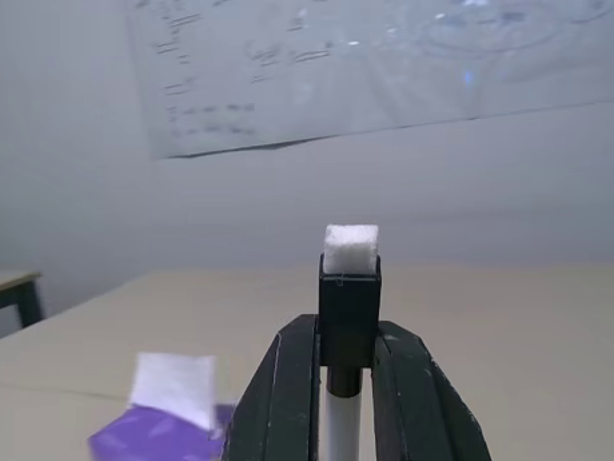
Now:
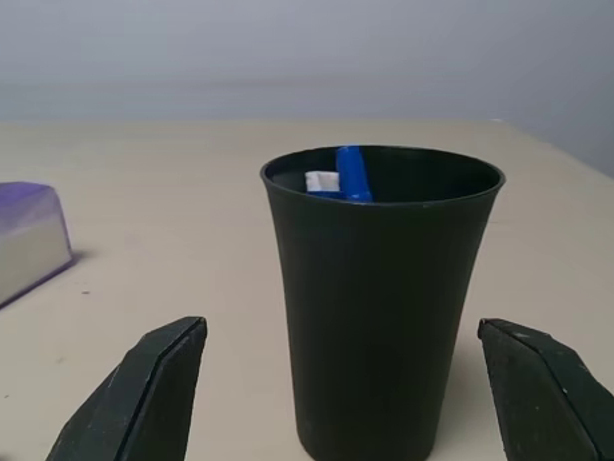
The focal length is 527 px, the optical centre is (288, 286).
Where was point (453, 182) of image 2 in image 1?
out of view
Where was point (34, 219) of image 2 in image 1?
hidden
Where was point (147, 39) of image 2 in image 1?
[351, 182]
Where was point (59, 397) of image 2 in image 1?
out of view
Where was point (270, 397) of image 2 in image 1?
out of view
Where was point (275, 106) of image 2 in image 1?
[476, 238]
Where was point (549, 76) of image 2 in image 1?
out of view
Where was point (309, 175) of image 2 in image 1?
out of view
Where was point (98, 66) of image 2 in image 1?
[306, 207]
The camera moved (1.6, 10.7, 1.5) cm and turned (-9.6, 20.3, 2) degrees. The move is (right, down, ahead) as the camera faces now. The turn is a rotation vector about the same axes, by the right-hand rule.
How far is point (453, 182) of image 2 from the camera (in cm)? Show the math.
Match in image 1: out of view, so can't triangulate
Depth ≈ 20.8 cm
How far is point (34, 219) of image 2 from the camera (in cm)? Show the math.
Match in image 1: hidden, so can't triangulate
Depth ≈ 36.4 cm
